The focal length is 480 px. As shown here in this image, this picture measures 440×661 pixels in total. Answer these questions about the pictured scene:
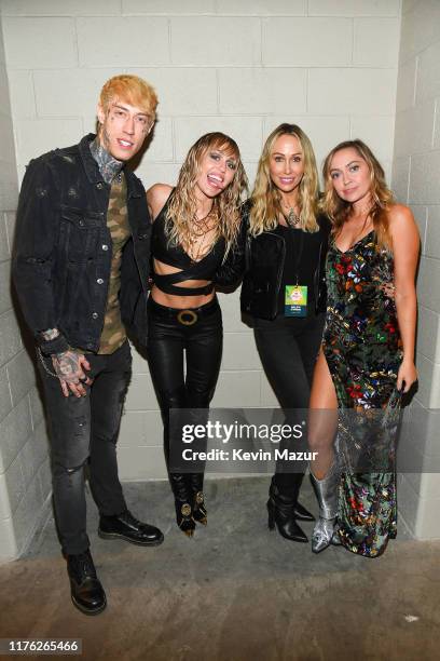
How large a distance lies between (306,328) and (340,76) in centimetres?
144

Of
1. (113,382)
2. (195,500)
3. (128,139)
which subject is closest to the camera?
(128,139)

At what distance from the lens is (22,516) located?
8.14 ft

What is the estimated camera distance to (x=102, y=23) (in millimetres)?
2512

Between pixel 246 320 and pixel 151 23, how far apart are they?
1.71 metres

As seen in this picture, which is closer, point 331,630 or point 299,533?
point 331,630

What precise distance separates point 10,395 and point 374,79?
260 cm

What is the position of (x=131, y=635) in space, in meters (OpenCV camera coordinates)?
(-0.37, 1.26, 1.97)

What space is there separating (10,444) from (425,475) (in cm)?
212

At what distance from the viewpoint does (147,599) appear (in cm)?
216

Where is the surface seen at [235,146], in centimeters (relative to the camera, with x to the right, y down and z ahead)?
(8, -91, 236)

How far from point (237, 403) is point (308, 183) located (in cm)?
144

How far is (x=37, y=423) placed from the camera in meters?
2.77

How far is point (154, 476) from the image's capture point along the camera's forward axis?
317 centimetres

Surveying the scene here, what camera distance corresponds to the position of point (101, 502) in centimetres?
255

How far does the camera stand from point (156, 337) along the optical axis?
249cm

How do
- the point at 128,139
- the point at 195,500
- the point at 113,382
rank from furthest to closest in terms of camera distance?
the point at 195,500 → the point at 113,382 → the point at 128,139

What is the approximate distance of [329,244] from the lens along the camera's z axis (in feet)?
7.50

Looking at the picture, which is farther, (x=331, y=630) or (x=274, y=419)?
(x=274, y=419)

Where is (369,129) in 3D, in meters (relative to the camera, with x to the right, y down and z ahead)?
(0.86, -1.15, 2.73)

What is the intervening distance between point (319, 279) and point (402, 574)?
148cm

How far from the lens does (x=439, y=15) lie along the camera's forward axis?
7.25 feet
